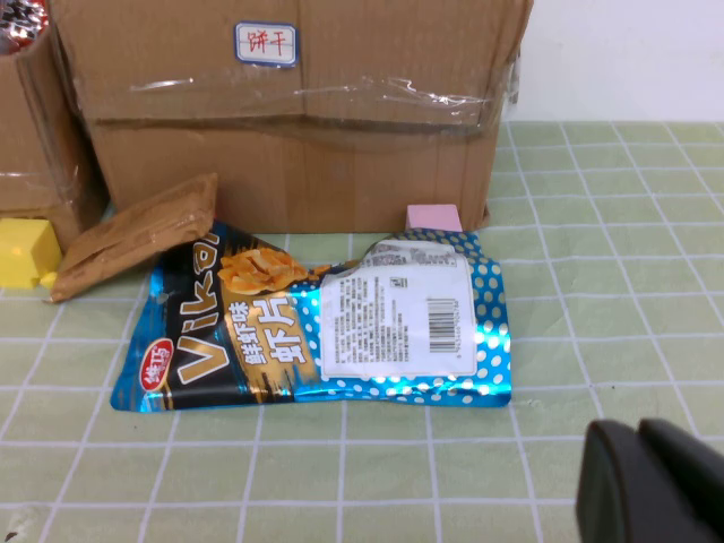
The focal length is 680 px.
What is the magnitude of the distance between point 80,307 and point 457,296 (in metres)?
0.255

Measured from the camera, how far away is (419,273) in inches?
16.15

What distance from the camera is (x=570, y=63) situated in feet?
2.088

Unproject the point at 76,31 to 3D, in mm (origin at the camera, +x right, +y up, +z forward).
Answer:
(-173, 156, 422)

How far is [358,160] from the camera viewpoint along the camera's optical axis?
49.2 centimetres

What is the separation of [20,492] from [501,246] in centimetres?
35.8

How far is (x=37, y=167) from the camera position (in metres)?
0.468

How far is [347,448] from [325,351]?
59 mm

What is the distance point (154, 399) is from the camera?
0.409 metres

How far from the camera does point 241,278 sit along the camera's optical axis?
432 mm

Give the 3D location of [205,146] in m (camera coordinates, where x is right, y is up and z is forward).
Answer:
(-0.108, 0.098, 0.482)

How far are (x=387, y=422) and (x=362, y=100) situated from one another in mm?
210

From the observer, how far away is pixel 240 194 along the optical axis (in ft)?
1.685

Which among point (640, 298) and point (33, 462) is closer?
point (33, 462)

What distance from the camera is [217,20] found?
0.416 metres

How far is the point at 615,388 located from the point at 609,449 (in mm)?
342

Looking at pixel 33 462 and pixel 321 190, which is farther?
pixel 321 190

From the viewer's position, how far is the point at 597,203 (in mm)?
570

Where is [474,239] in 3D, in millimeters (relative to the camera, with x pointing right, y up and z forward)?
(79, 33, 475)

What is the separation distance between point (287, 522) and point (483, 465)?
110 mm
